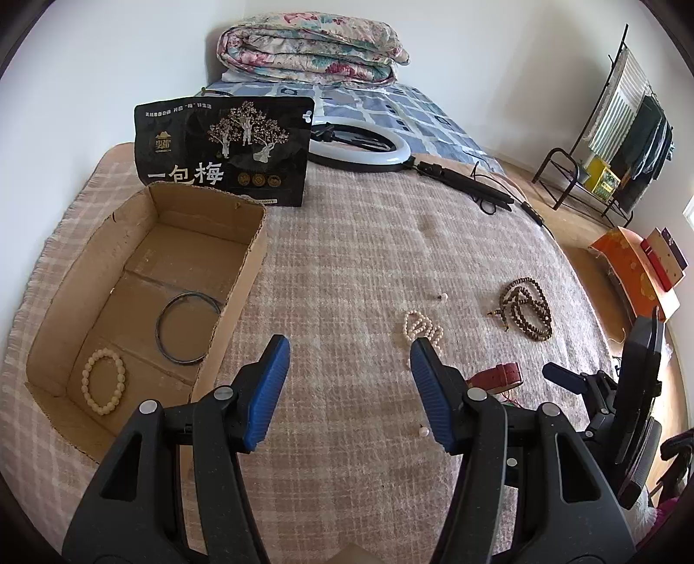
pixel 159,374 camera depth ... 17.7 centimetres
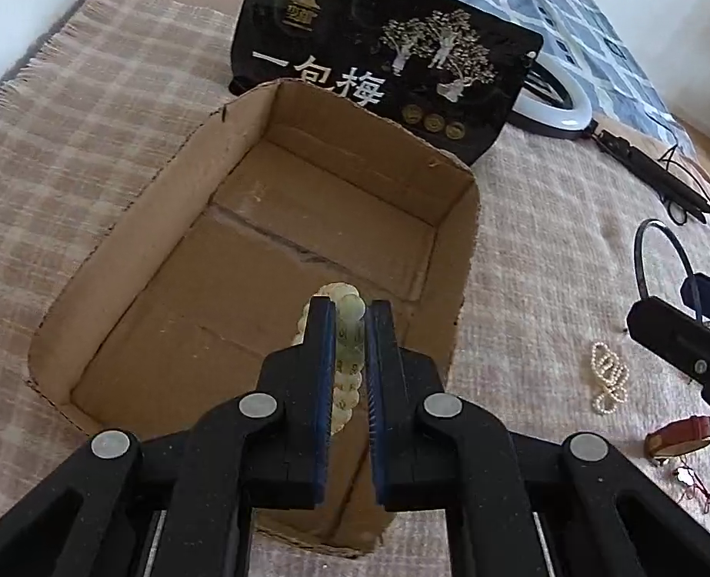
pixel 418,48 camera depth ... 33.3 centimetres
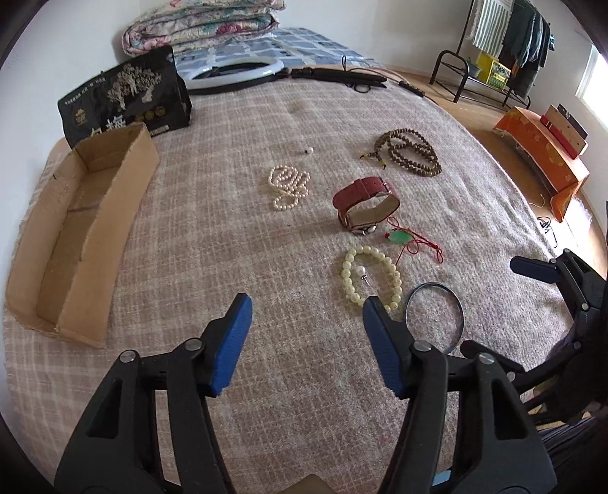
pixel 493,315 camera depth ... 18.1 centimetres
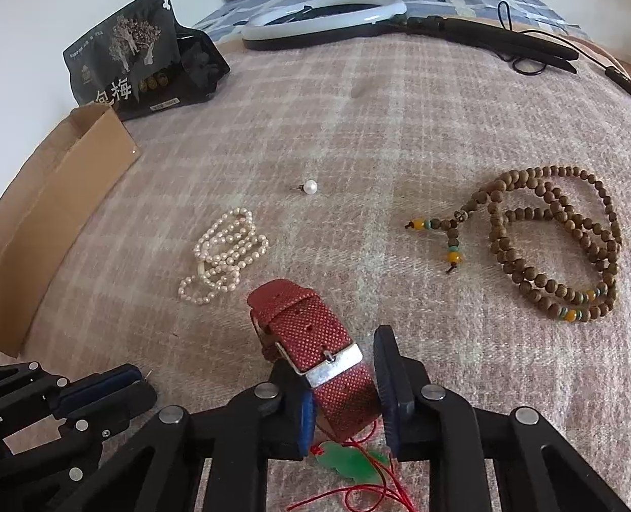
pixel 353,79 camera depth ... 25.6 centimetres
